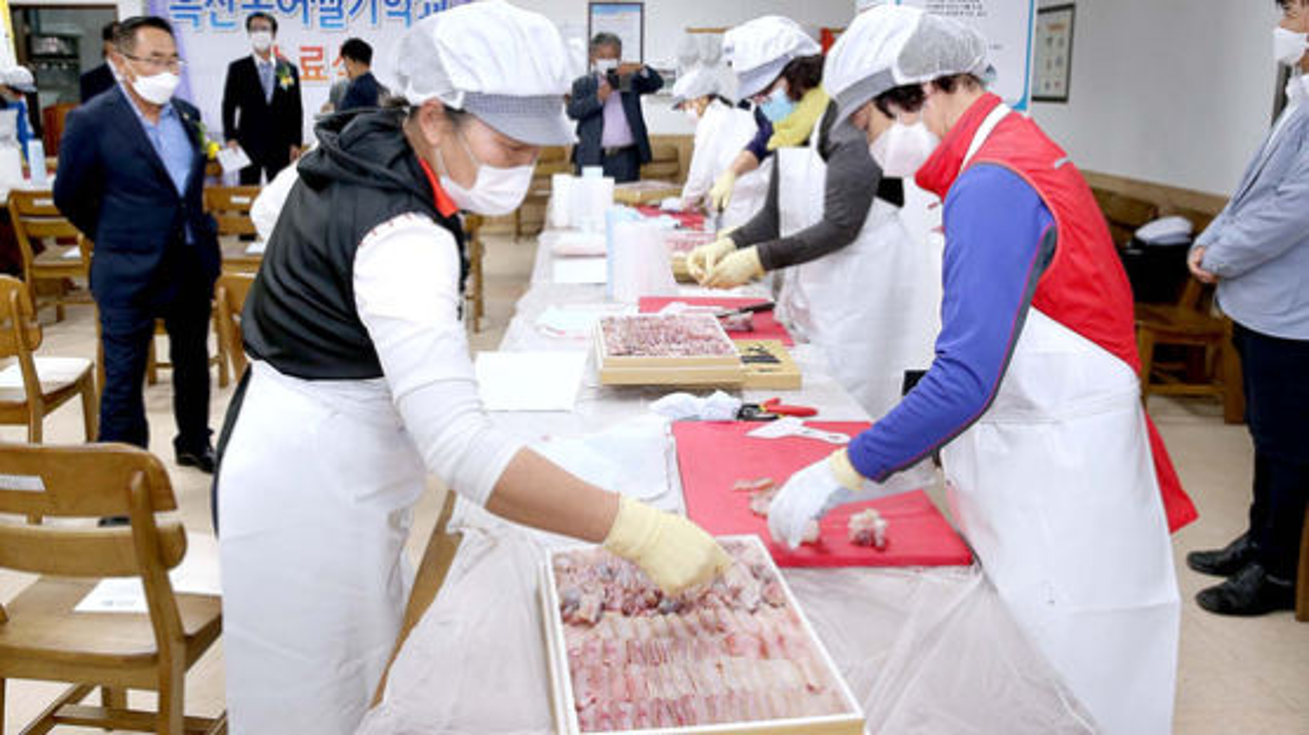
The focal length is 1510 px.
Before I go further, how long is the white rubber glove seen at (832,493)? Give it in centimetres.
Answer:
31 centimetres.
What's the real length of the red plastic mat seen at (778,462), longest dimension? Give it in centimetres.
Answer:
63 centimetres.
Along the viewing direction, how far away is the red plastic mat seen at (778,462)? Give it in centimetres.
Answer:
322 centimetres.
Looking at the yellow rubber glove seen at (665,547), how wide is it? Give it in centimetres.
Answer:
11 centimetres.
Which one's nearer, the yellow rubber glove seen at (665,547) or the wooden tray seen at (667,366)?
Answer:
The yellow rubber glove.
